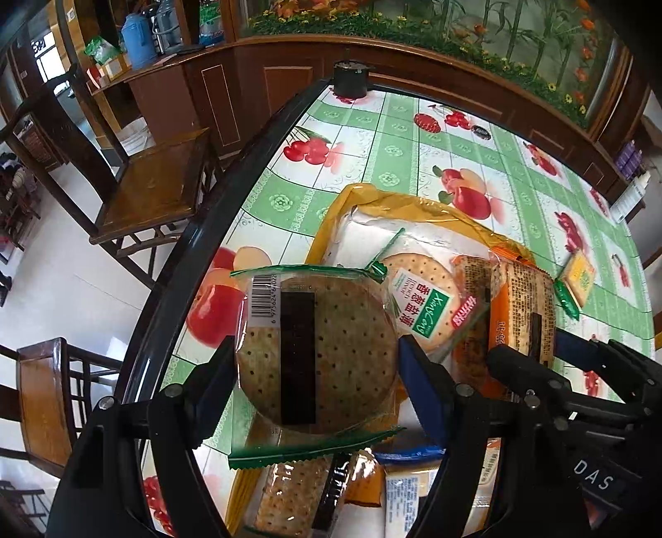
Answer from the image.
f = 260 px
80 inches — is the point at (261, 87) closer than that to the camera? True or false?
true
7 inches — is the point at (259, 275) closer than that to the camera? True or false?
true
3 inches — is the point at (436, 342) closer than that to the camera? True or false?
false
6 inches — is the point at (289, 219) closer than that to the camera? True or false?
false
